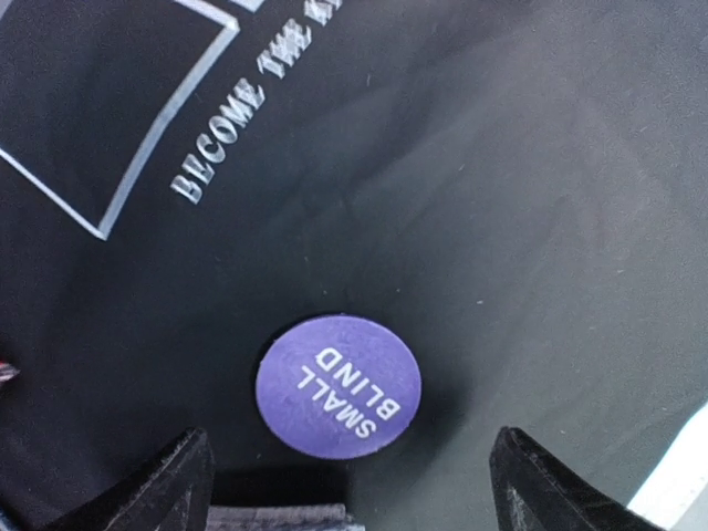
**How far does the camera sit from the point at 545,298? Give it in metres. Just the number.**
0.107

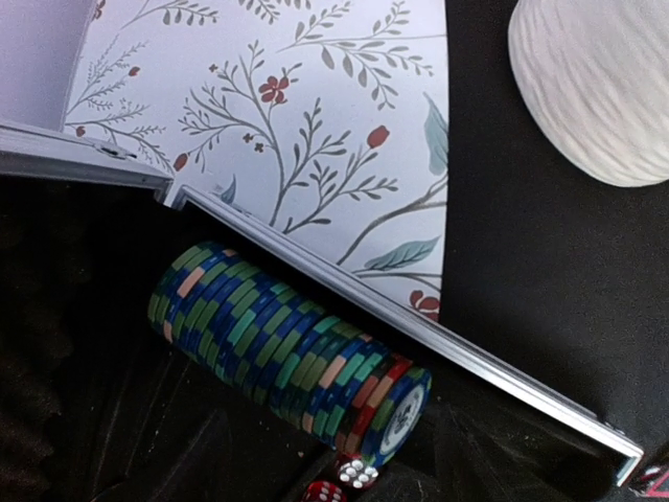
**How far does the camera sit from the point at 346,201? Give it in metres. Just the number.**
0.135

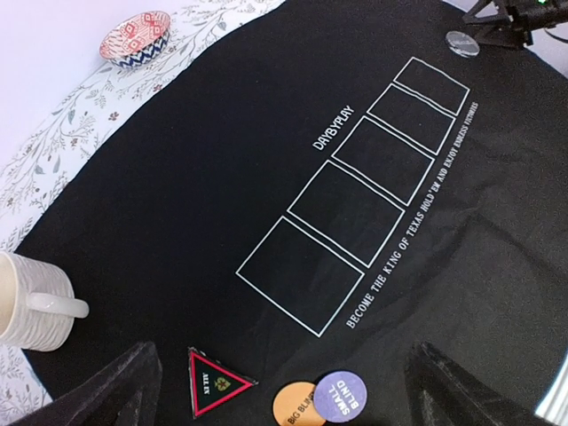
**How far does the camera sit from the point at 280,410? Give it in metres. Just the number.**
0.220

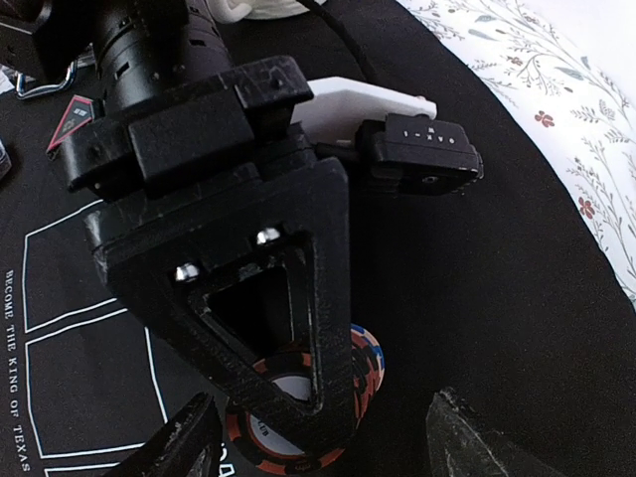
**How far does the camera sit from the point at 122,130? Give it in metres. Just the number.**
0.064

